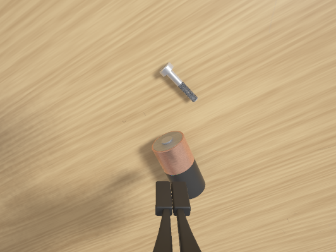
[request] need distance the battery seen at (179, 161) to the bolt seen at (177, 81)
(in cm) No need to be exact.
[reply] 6
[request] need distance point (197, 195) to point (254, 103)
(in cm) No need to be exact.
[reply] 8
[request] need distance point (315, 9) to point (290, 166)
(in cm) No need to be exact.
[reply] 12
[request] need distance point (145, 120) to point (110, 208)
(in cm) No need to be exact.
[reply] 10
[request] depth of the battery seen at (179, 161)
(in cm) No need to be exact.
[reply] 14
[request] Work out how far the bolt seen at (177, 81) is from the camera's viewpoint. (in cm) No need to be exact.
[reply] 14
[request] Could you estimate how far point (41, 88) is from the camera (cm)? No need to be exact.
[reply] 14
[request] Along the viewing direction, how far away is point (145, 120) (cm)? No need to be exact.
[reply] 16
